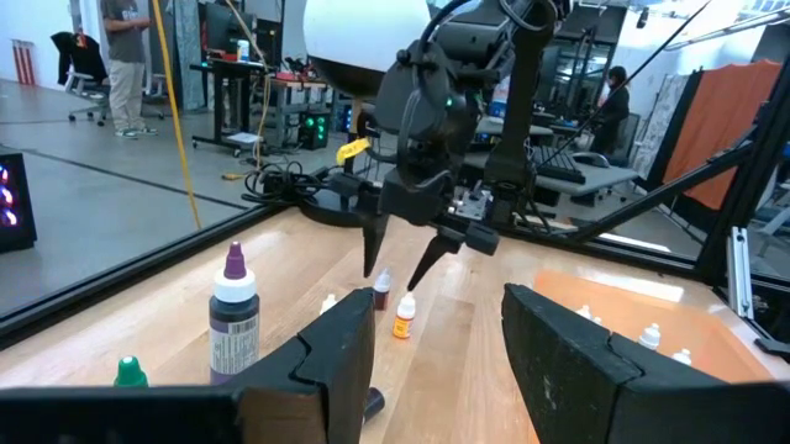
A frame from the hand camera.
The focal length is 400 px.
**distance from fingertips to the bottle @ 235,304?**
21.1 centimeters.

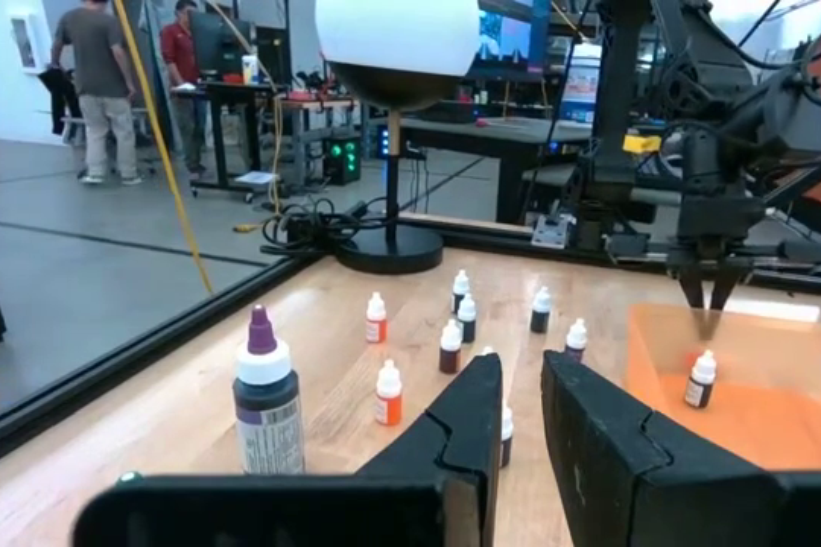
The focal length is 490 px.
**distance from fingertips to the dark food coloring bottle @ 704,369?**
34.2 centimeters.

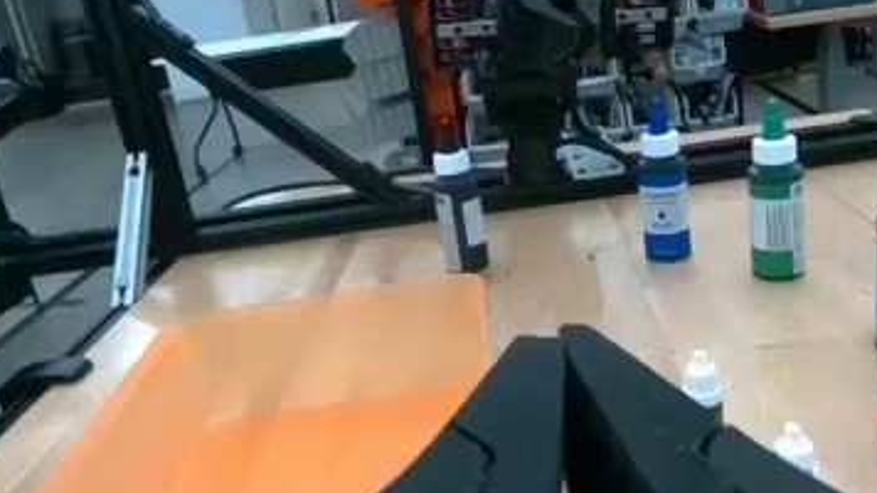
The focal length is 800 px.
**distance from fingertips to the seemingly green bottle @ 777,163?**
43.2 centimeters.

